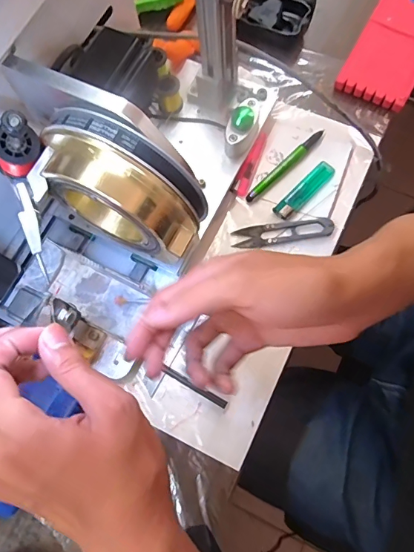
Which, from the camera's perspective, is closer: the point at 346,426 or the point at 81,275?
the point at 81,275

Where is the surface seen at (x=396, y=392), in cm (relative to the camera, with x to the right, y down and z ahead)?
(21.5, 13.2, 47.9)

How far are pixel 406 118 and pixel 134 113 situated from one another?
114.9 cm

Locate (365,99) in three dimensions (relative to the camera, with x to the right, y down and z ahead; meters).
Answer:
(0.180, -0.201, 0.481)

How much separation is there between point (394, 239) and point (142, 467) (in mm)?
188

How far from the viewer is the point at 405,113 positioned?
117.0 centimetres

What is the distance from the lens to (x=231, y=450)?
15.04 inches

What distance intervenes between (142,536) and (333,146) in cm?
41.3

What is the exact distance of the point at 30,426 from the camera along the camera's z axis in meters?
0.191

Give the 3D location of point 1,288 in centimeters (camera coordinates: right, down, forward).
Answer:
(-19.3, 1.1, 39.7)

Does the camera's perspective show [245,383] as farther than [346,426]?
No

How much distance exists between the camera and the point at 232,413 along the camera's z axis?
15.31 inches

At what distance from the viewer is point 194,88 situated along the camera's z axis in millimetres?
462

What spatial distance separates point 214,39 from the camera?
39.0cm

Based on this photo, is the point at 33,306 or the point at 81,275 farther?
the point at 81,275

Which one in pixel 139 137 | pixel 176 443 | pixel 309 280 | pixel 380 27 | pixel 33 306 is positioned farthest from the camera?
pixel 380 27

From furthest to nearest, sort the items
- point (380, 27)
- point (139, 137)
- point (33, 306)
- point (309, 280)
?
point (380, 27) > point (33, 306) > point (139, 137) > point (309, 280)

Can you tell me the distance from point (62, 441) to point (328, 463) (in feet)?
1.214

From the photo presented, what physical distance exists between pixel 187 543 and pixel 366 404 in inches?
13.68

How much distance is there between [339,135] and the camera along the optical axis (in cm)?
47.1

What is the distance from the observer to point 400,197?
44.63 inches

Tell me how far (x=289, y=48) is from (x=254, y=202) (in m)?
0.209

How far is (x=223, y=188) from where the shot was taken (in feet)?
1.463
